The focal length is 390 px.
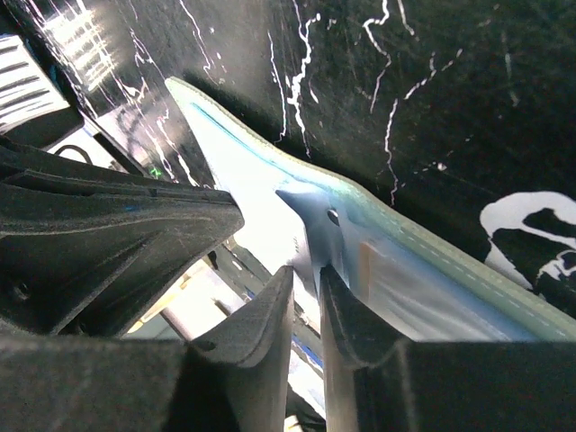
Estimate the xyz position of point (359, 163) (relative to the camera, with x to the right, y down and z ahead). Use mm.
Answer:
(17, -12, 92)

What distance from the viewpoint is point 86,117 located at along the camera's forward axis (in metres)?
0.398

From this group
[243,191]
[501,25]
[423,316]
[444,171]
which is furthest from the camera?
[243,191]

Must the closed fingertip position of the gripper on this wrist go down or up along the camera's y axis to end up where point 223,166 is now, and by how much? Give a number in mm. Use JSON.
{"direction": "up", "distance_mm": 39}

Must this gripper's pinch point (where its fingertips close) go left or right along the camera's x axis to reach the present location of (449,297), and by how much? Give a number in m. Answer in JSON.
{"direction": "right", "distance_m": 0.030}

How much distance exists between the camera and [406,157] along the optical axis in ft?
0.255

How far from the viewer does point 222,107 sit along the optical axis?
0.413 feet

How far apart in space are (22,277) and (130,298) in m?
0.039

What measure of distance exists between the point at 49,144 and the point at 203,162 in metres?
0.287

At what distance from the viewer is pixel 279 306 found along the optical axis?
99 mm

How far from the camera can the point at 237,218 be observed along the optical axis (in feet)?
0.535

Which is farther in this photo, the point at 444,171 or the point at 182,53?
the point at 182,53

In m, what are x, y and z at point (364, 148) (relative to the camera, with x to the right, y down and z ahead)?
(0.017, -0.015, 0.087)

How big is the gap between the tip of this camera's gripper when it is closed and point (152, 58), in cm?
9.9

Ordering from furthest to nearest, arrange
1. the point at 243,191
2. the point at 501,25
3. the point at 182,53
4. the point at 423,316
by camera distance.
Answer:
the point at 243,191 > the point at 182,53 > the point at 423,316 > the point at 501,25

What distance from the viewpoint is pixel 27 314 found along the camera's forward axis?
4.79 inches

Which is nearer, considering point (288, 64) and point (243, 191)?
point (288, 64)

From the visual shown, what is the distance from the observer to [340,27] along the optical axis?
2.69 inches

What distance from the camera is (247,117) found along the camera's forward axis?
122 millimetres

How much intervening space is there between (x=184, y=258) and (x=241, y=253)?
0.134 m

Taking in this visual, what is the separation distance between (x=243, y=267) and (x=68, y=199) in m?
0.216

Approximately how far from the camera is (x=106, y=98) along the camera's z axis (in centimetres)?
26.8

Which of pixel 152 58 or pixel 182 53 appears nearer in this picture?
pixel 182 53

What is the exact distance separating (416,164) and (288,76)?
0.036 meters

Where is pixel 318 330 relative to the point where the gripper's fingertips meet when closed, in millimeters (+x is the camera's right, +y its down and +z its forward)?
(14, 57, 112)

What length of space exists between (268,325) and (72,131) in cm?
40.1

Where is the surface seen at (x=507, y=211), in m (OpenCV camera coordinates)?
(0.039, -0.001, 0.066)
